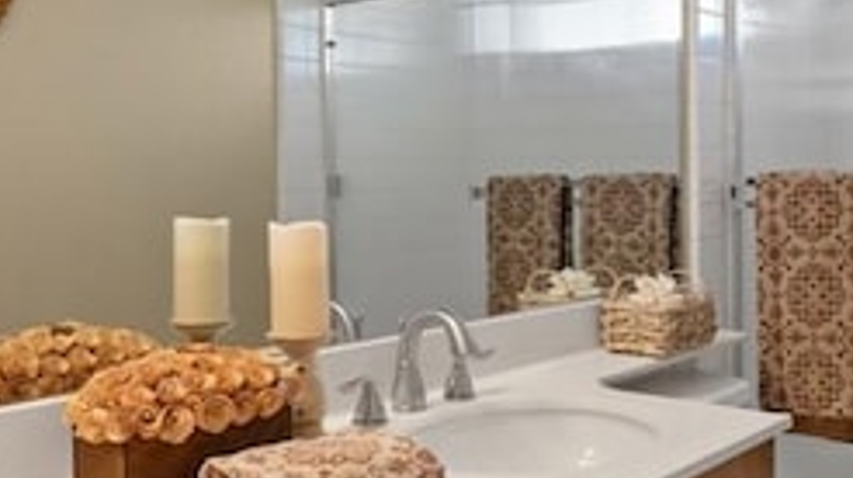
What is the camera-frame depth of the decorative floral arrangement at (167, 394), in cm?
111.5
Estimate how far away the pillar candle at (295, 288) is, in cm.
136.0
